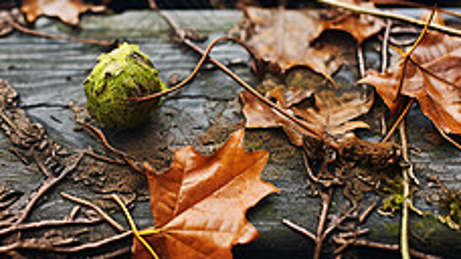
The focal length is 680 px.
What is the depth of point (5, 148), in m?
0.31
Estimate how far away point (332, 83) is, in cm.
33.4
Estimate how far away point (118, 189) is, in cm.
29.2
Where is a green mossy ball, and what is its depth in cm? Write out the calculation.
Position in the image: (122, 88)
Opposite edges: (110, 126), (134, 45)
Size in pixels = sqrt((134 - 110)^2 + (126 - 45)^2) = 84 px
True size: about 3.7 cm
Depth = focal length * true size / size in pixels = 680 * 3.7 / 84 = 30.0 cm
